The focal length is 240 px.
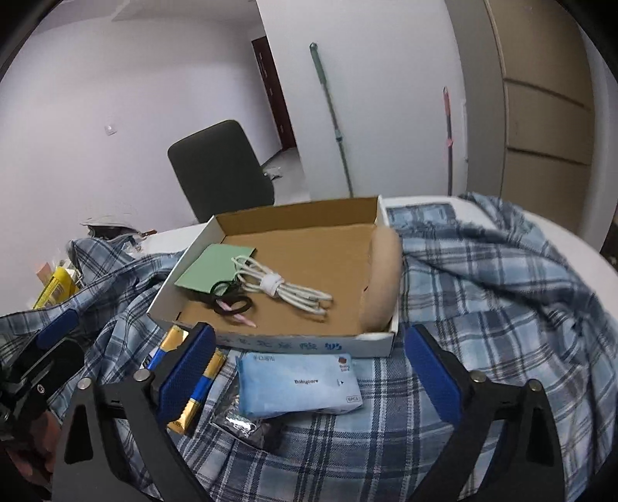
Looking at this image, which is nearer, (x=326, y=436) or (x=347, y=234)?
(x=326, y=436)

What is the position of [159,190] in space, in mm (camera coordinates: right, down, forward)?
(-1278, -578, 1699)

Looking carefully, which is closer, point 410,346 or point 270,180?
point 410,346

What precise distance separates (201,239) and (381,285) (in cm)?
25.9

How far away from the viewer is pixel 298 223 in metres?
0.319

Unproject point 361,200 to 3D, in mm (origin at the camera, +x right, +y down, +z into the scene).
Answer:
(66, -70, 282)

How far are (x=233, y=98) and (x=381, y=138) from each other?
2.496 m

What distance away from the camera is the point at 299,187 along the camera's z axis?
251.2 cm

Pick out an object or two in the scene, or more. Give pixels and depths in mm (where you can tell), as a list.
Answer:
- green card [209, 267]: 274 mm
- shallow cardboard box [309, 342]: 164 mm
- light blue tissue pack [297, 382]: 130 mm
- blue plaid shirt [483, 301]: 176 mm
- white cable [286, 290]
- yellow cigarette pack [193, 390]

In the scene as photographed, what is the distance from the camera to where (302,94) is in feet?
3.421

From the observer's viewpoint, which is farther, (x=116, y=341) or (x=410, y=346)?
(x=116, y=341)

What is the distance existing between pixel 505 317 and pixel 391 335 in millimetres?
125

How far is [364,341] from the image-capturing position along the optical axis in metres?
0.151

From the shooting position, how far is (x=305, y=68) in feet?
3.074

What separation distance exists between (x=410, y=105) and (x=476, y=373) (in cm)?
127.7

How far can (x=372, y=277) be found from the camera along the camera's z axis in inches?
5.77

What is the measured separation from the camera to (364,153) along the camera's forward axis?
1.184 meters

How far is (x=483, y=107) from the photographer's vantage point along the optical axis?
2.073 feet
